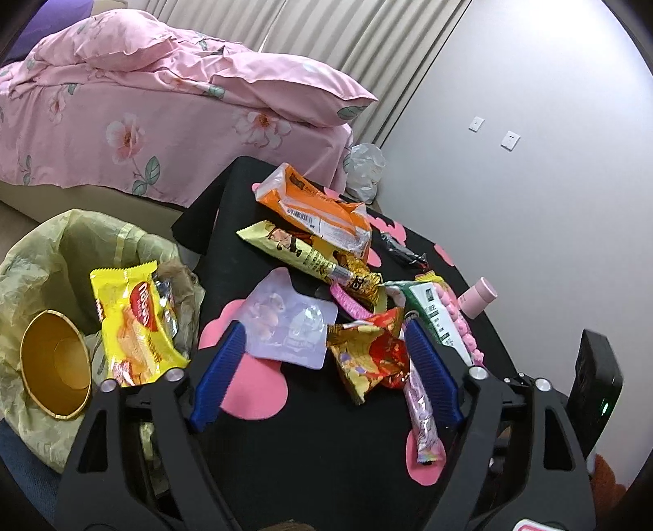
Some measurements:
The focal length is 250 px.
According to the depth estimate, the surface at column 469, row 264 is 976 mm from the camera.
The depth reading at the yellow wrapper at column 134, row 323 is 134 mm.
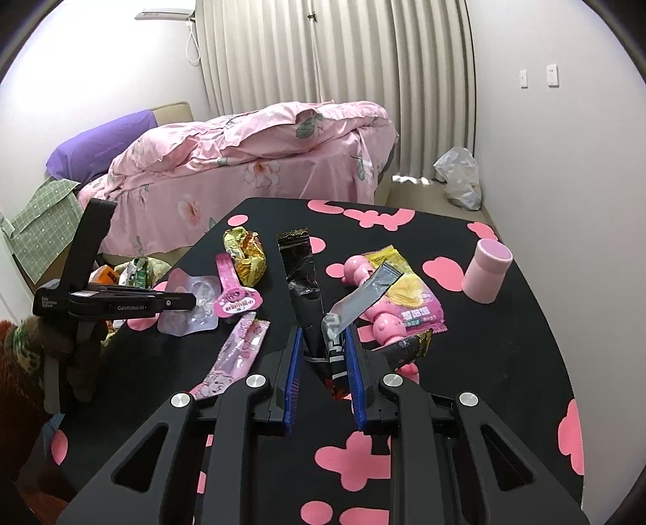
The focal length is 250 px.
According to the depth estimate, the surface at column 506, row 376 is 181 mm from the camera.
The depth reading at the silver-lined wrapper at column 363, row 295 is 131 mm.
